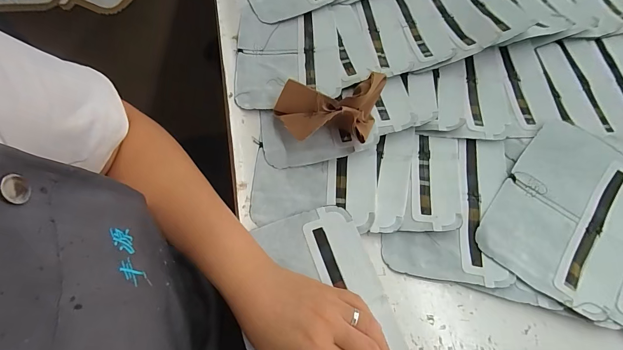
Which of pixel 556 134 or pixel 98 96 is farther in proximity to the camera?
pixel 556 134

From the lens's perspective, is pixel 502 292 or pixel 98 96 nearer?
pixel 98 96

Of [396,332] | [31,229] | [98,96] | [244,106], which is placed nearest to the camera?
[31,229]

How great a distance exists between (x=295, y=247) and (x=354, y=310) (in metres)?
0.08

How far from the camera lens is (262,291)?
0.25 meters

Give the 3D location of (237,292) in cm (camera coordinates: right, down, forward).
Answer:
(-5.9, 9.4, 25.6)

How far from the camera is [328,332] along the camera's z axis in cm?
24.4

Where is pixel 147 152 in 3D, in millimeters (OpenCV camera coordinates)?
(-151, -21, 294)

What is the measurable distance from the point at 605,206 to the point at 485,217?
0.13m

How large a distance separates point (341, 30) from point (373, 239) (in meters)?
0.29

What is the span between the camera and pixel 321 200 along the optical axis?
0.34 m

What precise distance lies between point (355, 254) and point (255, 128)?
0.594 ft

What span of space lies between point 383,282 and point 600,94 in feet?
1.21

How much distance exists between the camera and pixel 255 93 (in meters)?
0.39

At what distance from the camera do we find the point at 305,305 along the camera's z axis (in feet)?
0.83

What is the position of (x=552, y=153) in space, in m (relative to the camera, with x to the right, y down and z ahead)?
(0.269, -0.024, 0.358)

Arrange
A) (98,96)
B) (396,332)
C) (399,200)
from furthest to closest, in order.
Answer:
(399,200) > (396,332) > (98,96)

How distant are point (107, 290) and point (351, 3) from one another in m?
0.46

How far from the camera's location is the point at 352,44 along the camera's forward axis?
42.4 cm

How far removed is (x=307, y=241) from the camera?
31.9 cm

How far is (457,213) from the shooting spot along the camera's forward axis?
33.2cm

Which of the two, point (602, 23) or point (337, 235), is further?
point (602, 23)

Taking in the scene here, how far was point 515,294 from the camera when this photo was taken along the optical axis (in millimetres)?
301
